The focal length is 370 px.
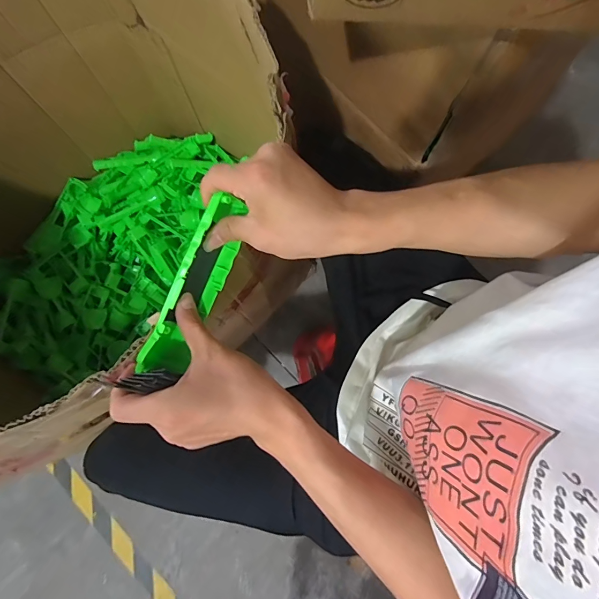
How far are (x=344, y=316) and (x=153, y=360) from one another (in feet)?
0.924

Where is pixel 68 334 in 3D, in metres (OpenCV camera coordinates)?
(-0.538, 0.080, 0.872)

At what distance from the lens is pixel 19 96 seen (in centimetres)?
68.3

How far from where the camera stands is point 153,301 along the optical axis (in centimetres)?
86.0

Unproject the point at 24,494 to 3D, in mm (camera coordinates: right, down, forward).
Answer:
(-766, 544, 1043)

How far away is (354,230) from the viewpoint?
0.936 ft

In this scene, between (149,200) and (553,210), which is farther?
(149,200)

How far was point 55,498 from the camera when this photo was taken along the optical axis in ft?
3.477

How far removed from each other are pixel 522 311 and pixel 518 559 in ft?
0.532

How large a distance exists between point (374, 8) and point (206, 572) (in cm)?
118.7

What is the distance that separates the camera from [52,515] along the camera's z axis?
1029 millimetres

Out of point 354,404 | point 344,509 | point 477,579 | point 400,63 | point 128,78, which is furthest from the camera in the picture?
point 128,78

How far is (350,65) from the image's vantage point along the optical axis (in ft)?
1.862

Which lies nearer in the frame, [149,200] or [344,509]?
[344,509]

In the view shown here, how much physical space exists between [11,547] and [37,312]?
2.079 ft

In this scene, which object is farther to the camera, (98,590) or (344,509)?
(98,590)

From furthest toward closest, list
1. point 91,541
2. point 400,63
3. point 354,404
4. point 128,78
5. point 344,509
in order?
point 91,541
point 128,78
point 400,63
point 354,404
point 344,509

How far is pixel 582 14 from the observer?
320mm

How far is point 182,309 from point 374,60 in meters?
0.452

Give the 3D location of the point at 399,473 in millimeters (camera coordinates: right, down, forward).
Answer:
(97, 169, 364)

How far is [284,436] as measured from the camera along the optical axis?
0.976 ft

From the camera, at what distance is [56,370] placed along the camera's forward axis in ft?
2.649

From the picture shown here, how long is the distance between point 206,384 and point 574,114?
1689 millimetres
